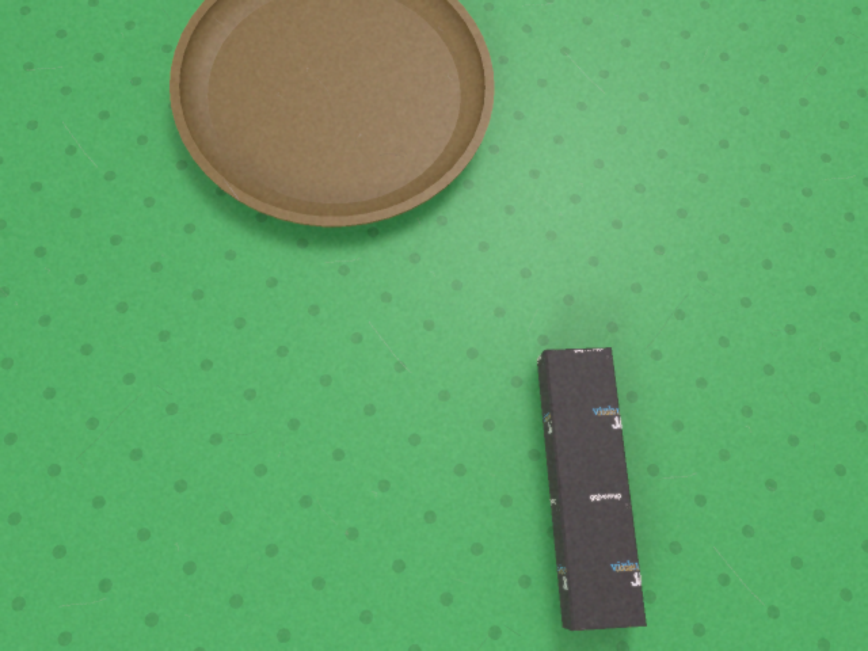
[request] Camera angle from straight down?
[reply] 18°
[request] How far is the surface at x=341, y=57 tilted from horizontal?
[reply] 0°
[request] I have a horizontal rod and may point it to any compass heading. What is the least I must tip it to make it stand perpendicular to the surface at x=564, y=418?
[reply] 90°
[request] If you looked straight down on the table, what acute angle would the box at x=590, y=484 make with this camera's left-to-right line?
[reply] 87°
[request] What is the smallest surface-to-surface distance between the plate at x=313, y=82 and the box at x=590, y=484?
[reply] 3 inches
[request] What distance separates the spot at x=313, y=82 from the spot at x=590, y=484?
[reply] 8 inches
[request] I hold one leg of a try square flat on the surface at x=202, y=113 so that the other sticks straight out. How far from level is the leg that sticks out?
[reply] 67°
